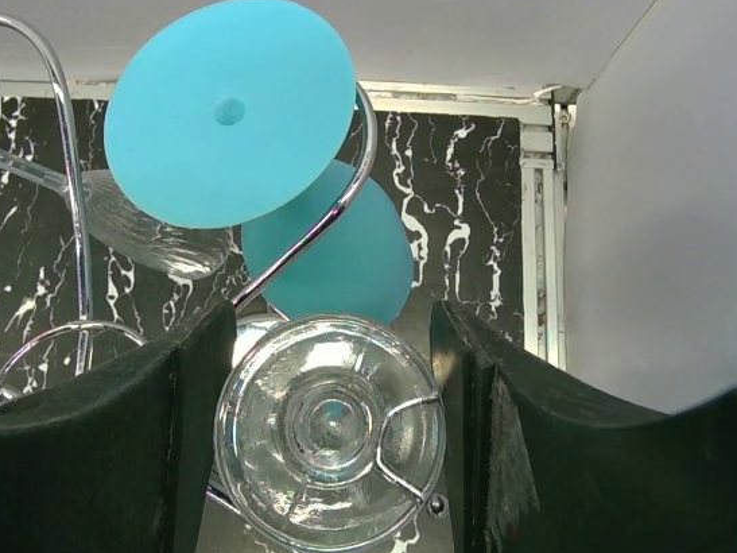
- the blue disc at <229, 115> - width: 3 inches.
- the blue disc at <229, 115> distance from viewpoint: 6 inches.
